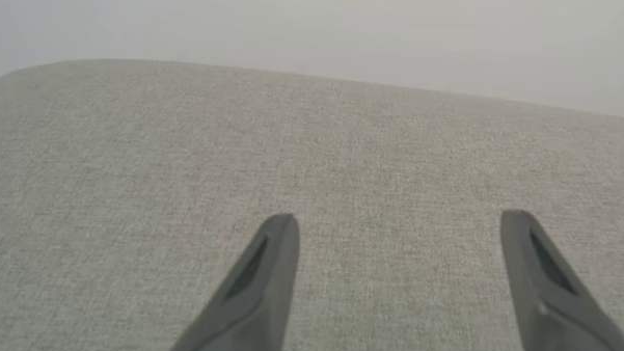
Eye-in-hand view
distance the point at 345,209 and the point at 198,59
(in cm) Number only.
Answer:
39.5
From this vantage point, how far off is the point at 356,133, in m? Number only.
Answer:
0.316
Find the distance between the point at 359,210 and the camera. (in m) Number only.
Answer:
0.255
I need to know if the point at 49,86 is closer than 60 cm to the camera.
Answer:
yep
